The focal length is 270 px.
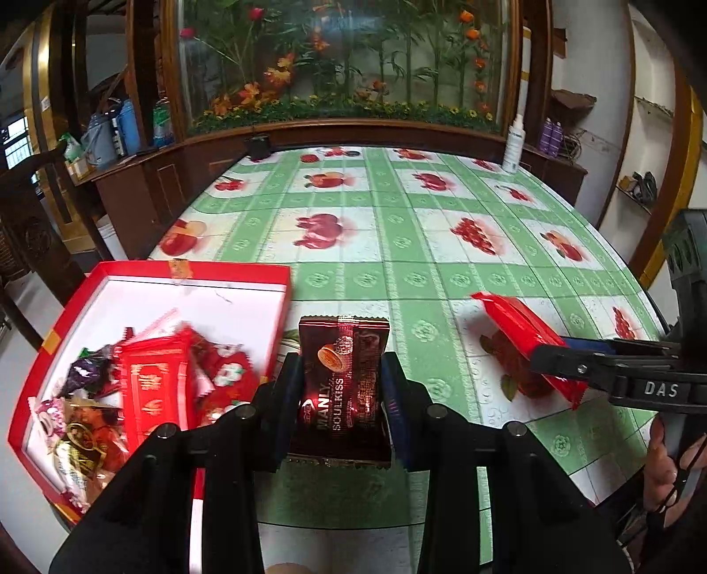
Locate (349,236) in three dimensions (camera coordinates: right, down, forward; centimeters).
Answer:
(1.1, -6.7, 33.7)

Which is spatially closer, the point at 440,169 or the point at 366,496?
the point at 366,496

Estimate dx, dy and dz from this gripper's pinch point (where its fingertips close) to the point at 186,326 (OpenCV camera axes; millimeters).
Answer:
(-96, -11, 19)

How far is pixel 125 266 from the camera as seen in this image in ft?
0.810

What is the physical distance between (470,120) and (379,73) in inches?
21.60

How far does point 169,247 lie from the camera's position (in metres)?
0.320

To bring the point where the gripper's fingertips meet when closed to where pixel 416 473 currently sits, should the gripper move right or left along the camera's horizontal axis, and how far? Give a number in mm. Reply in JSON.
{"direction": "right", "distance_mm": 49}

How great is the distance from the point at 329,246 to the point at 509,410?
25.6 cm

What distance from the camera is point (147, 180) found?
3.574ft

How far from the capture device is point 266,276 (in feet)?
0.803

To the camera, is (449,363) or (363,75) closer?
(449,363)

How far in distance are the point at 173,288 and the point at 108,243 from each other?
1.925m

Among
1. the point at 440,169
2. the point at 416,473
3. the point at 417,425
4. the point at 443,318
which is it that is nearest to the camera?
the point at 417,425

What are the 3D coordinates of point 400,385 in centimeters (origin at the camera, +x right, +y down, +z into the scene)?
(2.1, 3.4, 9.2)

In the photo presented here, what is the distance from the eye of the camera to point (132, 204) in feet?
3.780

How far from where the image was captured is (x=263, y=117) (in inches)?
44.46

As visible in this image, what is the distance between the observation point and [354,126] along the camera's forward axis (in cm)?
114.4

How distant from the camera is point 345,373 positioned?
4.44 inches

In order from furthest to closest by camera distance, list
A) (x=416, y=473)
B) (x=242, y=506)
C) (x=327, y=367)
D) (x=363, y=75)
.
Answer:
1. (x=363, y=75)
2. (x=416, y=473)
3. (x=327, y=367)
4. (x=242, y=506)

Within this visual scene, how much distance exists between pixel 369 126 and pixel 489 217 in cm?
101.3

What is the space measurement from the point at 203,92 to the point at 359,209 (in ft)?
4.380

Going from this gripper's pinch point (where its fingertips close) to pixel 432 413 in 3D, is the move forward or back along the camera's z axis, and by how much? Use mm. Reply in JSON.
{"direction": "back", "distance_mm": 56}

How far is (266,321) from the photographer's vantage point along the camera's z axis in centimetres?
22.5

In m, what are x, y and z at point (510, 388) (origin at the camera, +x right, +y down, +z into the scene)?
(0.138, 0.081, 0.180)

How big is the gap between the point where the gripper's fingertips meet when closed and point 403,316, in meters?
0.124

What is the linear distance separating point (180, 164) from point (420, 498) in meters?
1.617

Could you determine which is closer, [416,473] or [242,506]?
[242,506]
